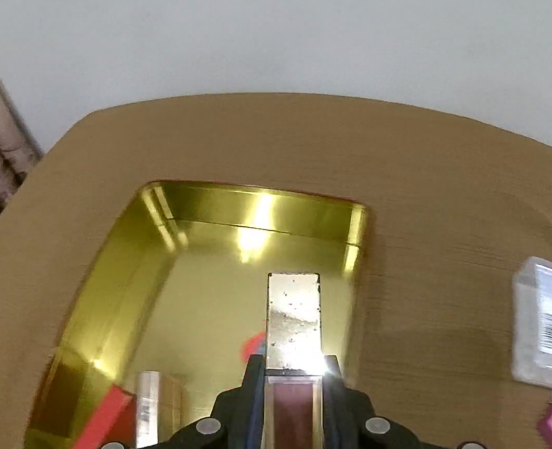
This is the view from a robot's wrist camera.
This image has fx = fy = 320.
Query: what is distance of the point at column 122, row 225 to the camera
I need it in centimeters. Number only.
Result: 22.0
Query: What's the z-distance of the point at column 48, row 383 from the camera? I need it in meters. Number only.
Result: 0.145
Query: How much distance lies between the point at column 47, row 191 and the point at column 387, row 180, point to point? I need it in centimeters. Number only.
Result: 43.5
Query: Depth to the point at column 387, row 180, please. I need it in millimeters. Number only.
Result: 301
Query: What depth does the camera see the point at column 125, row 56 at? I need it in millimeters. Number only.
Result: 456
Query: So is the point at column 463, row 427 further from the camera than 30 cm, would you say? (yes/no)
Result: No
